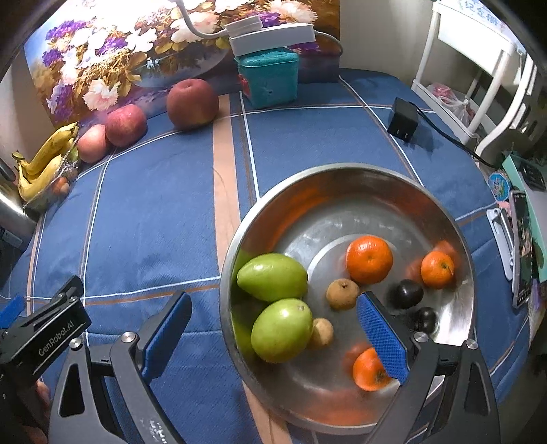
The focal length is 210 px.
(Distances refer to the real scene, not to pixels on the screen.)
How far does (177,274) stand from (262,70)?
0.868ft

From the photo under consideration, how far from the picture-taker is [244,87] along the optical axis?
25.9 cm

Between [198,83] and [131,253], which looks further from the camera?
[198,83]

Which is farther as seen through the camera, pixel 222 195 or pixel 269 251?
pixel 222 195

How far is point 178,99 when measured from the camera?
0.213 metres

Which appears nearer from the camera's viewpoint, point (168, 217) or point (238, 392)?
point (238, 392)

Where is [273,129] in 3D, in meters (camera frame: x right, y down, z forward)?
(0.001, -0.136, 0.247)

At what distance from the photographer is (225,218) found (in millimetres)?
200

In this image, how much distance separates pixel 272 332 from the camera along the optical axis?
11.8 cm

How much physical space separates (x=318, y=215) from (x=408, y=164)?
0.154 meters

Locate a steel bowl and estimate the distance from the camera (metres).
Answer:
(342,184), 0.187 metres

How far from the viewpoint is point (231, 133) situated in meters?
0.248

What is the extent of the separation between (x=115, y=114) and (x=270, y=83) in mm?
249

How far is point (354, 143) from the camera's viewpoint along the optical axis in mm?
234

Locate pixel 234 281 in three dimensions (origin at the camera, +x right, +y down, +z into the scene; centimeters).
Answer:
(-2.7, 3.4, 14.6)

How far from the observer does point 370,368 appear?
4.59 inches

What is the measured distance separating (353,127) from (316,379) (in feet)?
0.975

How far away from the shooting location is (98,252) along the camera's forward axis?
0.635ft
